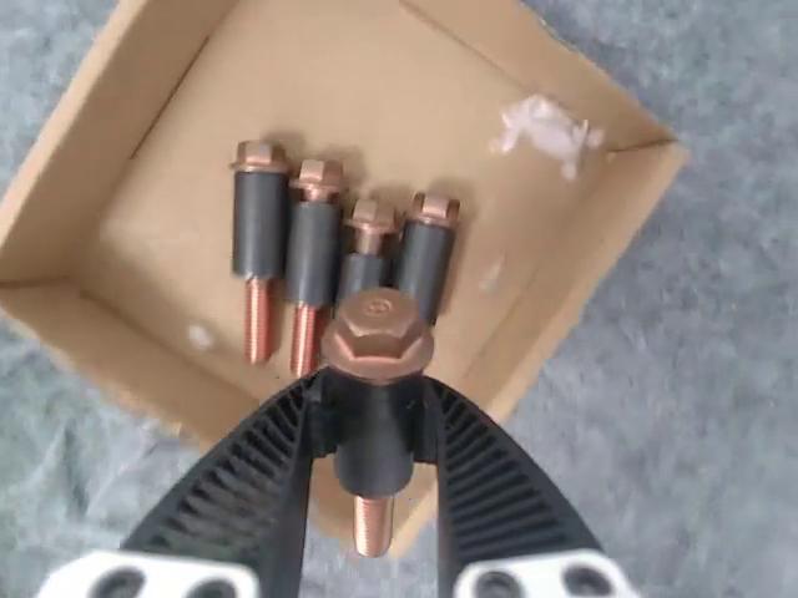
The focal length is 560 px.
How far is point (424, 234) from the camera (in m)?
0.19
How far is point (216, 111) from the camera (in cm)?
20.8
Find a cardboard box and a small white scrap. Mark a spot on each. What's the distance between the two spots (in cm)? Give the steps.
Cardboard box: pixel (394, 87), depth ≈ 20.9 cm
Small white scrap: pixel (536, 118), depth ≈ 20.1 cm
Gap in the image plane ≈ 5.3 cm
Depth gap = 20.9 - 20.1 = 0.8 cm
Total distance = √(gap in the image plane² + depth gap²) = √(5.3² + 0.8²) = 5.4 cm
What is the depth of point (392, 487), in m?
0.12
